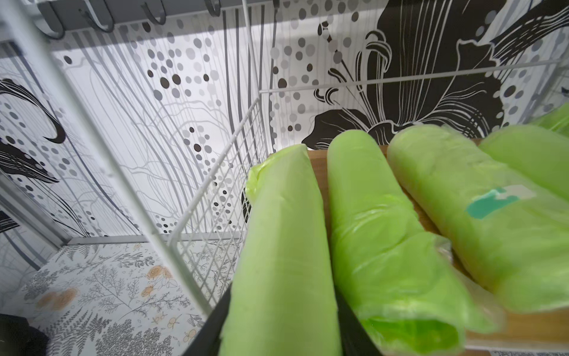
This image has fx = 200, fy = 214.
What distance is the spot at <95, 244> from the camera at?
The depth is 19.9 in.
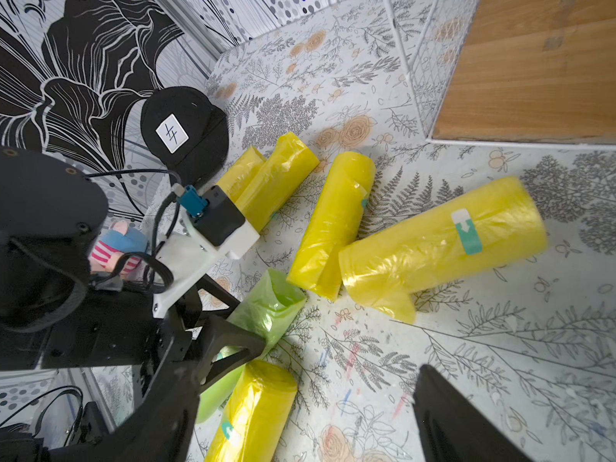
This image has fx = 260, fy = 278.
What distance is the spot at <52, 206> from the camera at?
The depth is 4.8 in.
